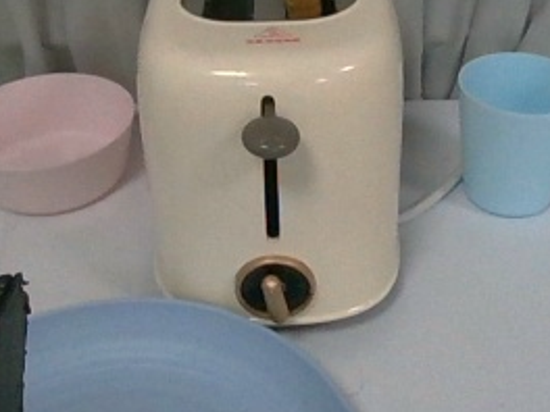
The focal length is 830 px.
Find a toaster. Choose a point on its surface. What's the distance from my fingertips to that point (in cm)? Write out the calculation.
Where the fingertips would meet: pixel (330, 279), depth ≈ 10.0 cm
Toaster: pixel (271, 115), depth ≈ 35.7 cm
Ahead = object depth − fingertip depth = 35.7 − 10.0 = 25.7 cm
Right of the fingertips ≈ -0.5 cm
Down from the fingertips ≈ -1.3 cm
Straight-line distance = √(ahead² + right² + down²) = √(25.7² + (-0.5)² + (-1.3)²) = 25.7 cm
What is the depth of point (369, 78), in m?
0.37
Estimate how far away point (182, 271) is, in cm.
41.6
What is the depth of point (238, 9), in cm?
43.1
